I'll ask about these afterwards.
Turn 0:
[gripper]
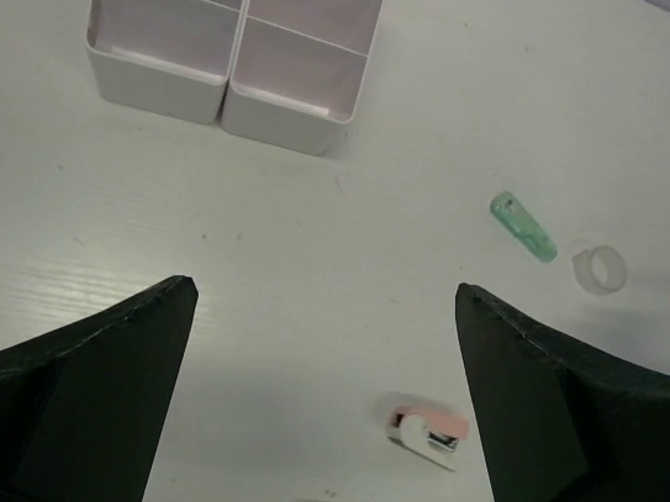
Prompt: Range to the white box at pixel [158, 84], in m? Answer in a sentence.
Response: From where the picture was taken, the white box at pixel [158, 84] is about 0.341 metres away.

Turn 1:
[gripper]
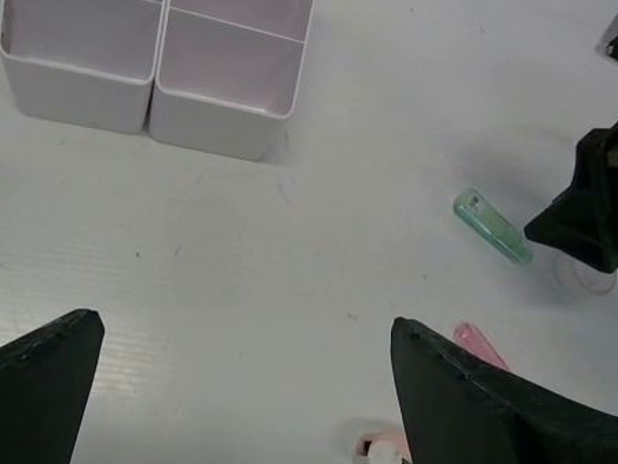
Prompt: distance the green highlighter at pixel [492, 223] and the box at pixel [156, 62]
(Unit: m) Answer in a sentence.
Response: From the green highlighter at pixel [492, 223] to the box at pixel [156, 62] it is 0.311 metres.

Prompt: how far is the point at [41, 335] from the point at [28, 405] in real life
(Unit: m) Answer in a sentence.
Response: Going straight from the point at [28, 405] to the point at [41, 335] covers 0.019 metres.

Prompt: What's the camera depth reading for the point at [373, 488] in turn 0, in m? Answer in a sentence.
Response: The camera sees the point at [373, 488] in turn 0 at a depth of 0.390 metres.

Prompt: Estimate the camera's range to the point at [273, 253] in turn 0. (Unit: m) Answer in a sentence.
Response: Seen from the camera, the point at [273, 253] in turn 0 lies at a depth of 0.396 metres.

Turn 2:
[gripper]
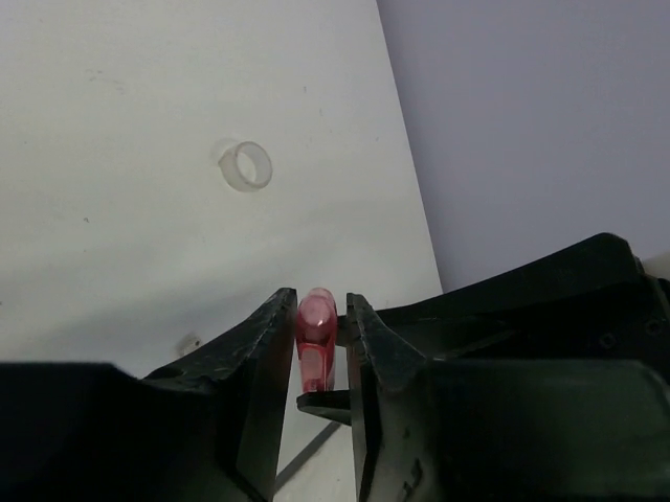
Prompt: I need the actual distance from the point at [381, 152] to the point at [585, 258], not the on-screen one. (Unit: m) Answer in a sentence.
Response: The straight-line distance between the point at [381, 152] and the point at [585, 258] is 0.561 metres.

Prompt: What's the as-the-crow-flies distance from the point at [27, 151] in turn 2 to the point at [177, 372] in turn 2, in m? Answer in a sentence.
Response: The estimated distance from the point at [177, 372] in turn 2 to the point at [27, 151] in turn 2 is 0.277 metres.

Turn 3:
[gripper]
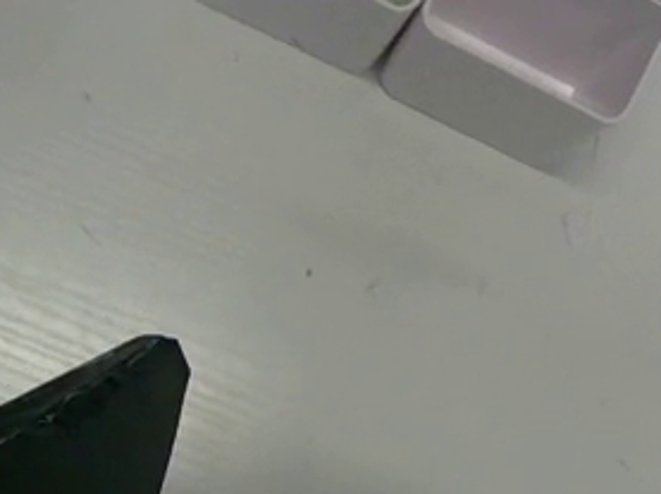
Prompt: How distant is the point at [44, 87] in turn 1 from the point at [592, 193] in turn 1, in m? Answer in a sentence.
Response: Going straight from the point at [592, 193] in turn 1 to the point at [44, 87] in turn 1 covers 0.365 metres.

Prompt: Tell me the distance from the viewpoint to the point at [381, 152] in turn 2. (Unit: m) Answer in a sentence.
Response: The camera's distance to the point at [381, 152] in turn 2 comes out to 0.678 metres.

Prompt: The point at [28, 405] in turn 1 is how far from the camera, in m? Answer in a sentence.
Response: Measured from the camera, the point at [28, 405] in turn 1 is 0.100 metres away.

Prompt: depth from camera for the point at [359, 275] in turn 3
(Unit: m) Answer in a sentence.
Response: The estimated depth of the point at [359, 275] in turn 3 from the camera is 0.408 metres.

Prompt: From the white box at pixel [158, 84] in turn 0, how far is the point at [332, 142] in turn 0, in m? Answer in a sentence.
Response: The estimated distance from the point at [332, 142] in turn 0 to the white box at pixel [158, 84] in turn 0 is 0.155 metres.

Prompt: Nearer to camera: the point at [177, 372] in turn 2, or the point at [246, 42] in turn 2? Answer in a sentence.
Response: Weighing the point at [177, 372] in turn 2 against the point at [246, 42] in turn 2 for camera distance, the nearer is the point at [177, 372] in turn 2.

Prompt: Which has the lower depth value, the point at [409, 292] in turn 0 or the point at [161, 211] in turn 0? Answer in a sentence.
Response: The nearer to the camera, of the point at [409, 292] in turn 0 and the point at [161, 211] in turn 0, is the point at [161, 211] in turn 0.

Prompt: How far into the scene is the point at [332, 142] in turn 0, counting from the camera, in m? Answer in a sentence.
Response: Seen from the camera, the point at [332, 142] in turn 0 lies at a depth of 0.433 metres.

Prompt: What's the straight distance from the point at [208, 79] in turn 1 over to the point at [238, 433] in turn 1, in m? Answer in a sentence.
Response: The distance from the point at [208, 79] in turn 1 to the point at [238, 433] in turn 1 is 0.257 metres.

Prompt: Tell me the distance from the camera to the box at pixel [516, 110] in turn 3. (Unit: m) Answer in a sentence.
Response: The box at pixel [516, 110] in turn 3 appears at a camera distance of 0.392 metres.

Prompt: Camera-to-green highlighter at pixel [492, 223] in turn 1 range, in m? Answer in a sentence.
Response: The range from the camera to the green highlighter at pixel [492, 223] in turn 1 is 0.486 metres.

